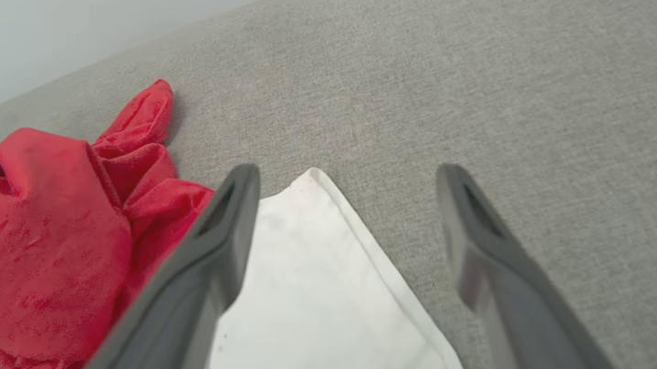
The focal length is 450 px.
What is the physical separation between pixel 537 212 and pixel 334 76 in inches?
6.05

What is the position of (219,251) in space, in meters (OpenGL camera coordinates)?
(-0.020, -0.012, -0.083)

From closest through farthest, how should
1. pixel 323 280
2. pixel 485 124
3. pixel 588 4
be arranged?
pixel 323 280, pixel 485 124, pixel 588 4

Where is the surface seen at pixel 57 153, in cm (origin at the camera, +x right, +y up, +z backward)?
(-13.4, 1.6, -22.1)

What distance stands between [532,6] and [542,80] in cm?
6.7

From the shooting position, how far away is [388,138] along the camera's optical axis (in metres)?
0.240

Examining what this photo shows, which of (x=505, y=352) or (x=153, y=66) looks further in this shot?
(x=153, y=66)

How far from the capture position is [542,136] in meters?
0.209

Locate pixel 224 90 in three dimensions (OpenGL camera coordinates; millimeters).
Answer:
(-75, 69, -321)

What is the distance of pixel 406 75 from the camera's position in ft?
0.868

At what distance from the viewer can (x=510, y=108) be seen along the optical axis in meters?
0.225

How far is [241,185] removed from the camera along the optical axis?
0.319 feet

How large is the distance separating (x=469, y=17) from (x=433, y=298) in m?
0.186

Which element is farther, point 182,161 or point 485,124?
point 182,161

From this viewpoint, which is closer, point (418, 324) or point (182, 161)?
point (418, 324)

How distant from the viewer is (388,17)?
0.308 metres

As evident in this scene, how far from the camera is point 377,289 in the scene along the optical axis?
7.57 inches

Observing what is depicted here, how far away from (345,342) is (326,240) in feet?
0.155

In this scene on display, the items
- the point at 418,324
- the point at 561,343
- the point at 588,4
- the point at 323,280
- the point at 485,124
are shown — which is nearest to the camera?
the point at 561,343

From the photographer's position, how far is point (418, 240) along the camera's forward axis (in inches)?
7.97

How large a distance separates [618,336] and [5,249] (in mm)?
245

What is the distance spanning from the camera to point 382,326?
183 mm

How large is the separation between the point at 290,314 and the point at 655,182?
0.166 m
